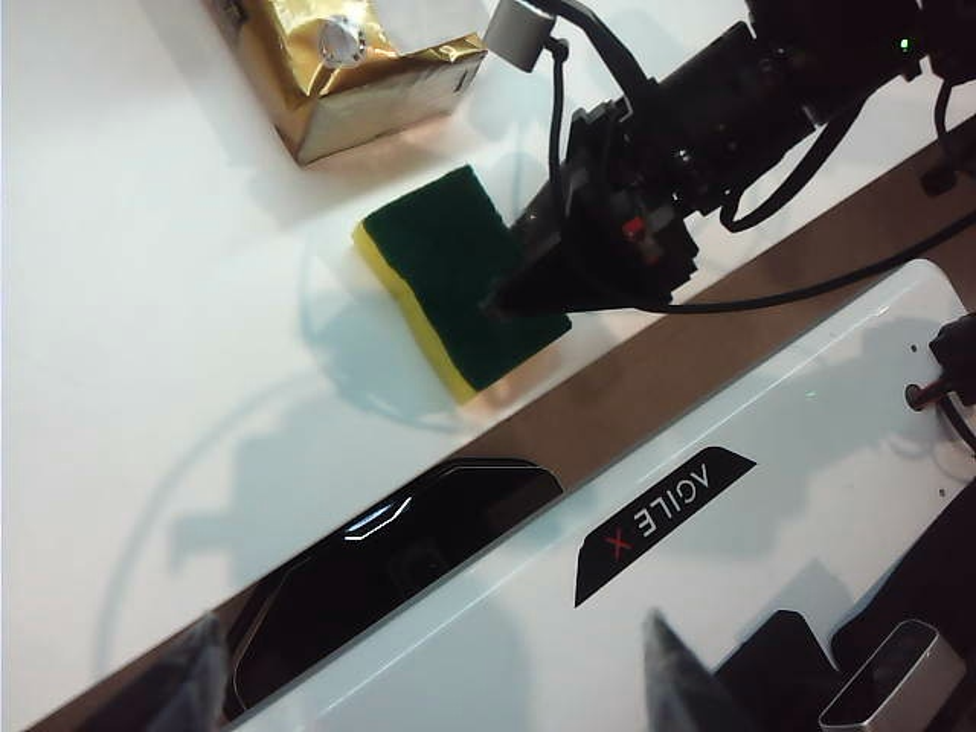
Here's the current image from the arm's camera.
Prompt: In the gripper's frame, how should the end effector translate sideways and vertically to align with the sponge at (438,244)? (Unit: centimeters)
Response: Aligning the claw with the sponge at (438,244) in the gripper's own frame takes 2.5 cm to the left and 3.4 cm down.

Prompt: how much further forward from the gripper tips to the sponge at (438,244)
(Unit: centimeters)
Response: To be level with the sponge at (438,244), the gripper must still advance 26.8 cm.

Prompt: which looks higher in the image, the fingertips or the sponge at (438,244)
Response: The sponge at (438,244) is higher in the image.

